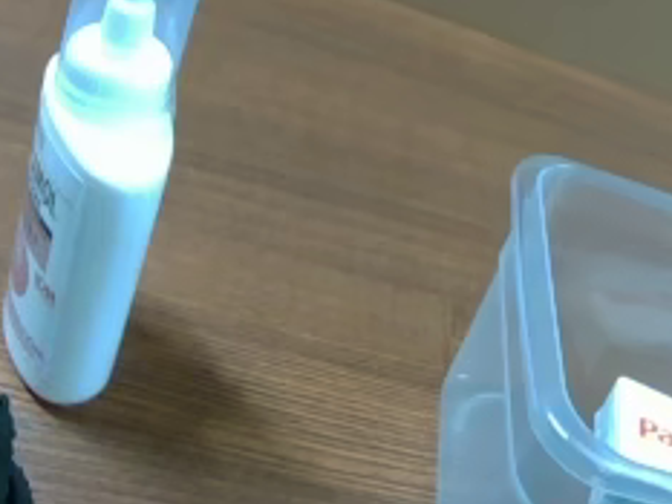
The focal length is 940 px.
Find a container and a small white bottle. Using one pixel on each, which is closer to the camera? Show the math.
Container: at (653, 292), depth: about 34.5 cm
Small white bottle: at (108, 84), depth: about 23.6 cm
Compare the depths: 23.6 < 34.5
Closer to the camera: small white bottle
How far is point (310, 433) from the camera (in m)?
0.309
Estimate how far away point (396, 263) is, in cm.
40.0
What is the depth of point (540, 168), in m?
0.299
